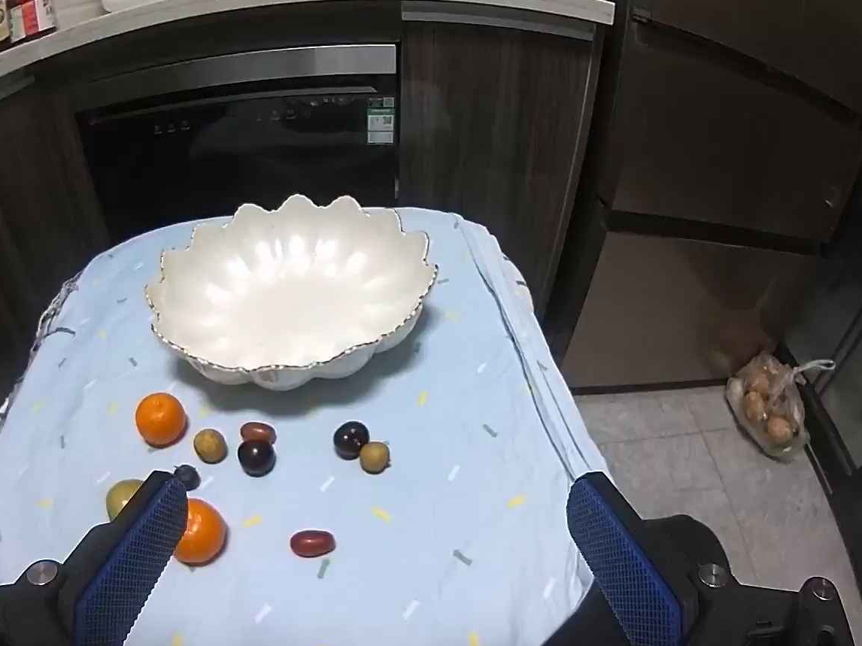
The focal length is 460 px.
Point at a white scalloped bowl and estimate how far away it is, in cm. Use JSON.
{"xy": [285, 298], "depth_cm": 49.7}
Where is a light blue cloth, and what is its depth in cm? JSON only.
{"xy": [456, 566], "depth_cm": 28.4}
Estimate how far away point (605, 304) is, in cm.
80.9
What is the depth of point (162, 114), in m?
0.670
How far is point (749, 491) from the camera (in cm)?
77.2
